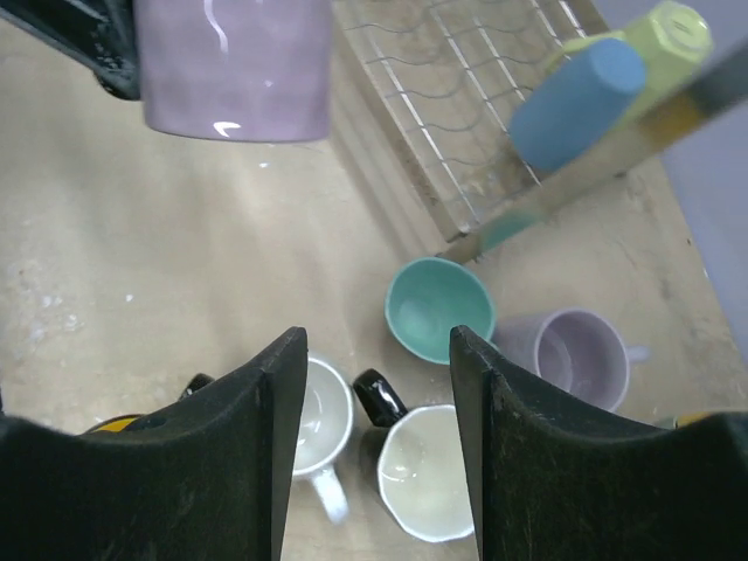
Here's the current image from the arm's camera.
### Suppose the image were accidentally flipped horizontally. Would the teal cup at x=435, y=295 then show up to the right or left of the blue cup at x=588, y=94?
right

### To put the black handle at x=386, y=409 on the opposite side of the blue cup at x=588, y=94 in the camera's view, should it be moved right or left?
right

